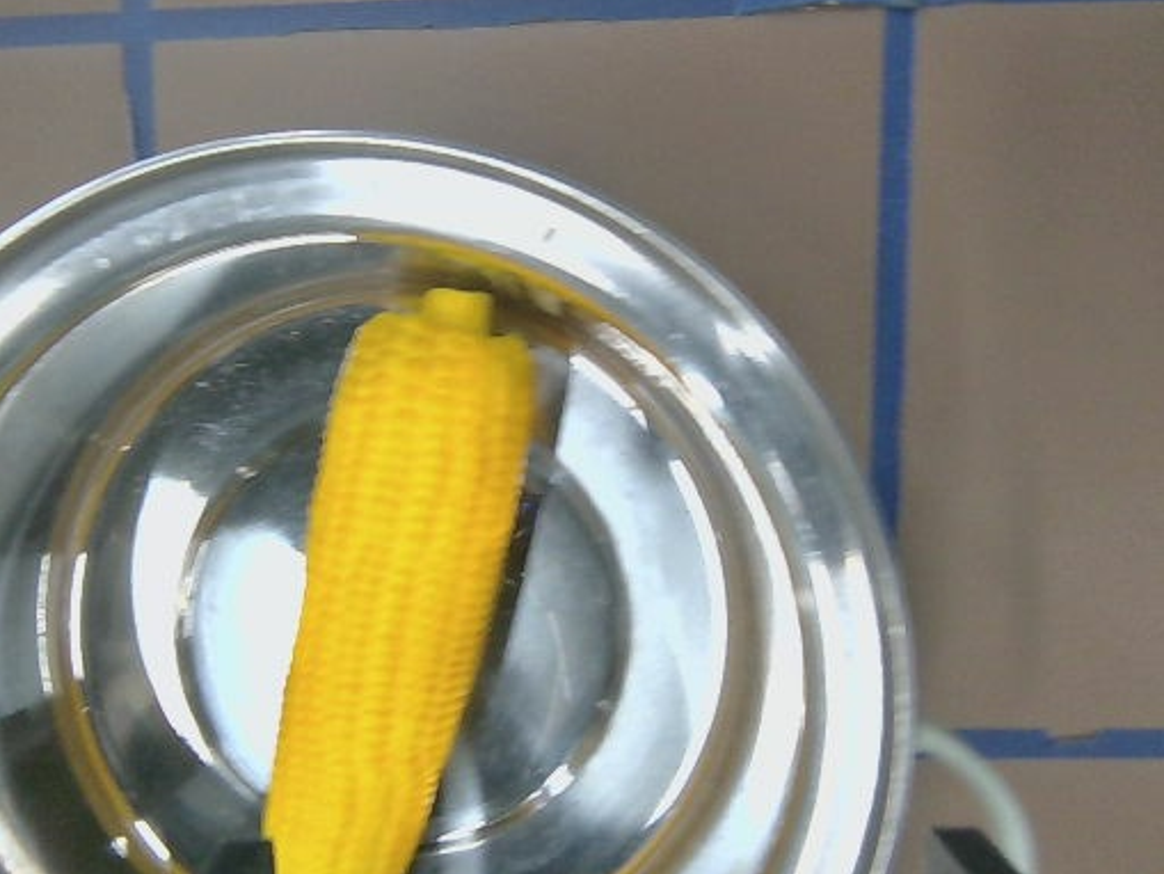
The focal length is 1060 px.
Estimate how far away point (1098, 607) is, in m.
0.341
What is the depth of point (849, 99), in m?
0.334
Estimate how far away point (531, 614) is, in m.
0.323
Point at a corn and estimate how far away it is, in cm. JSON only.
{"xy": [426, 445], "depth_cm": 26.8}
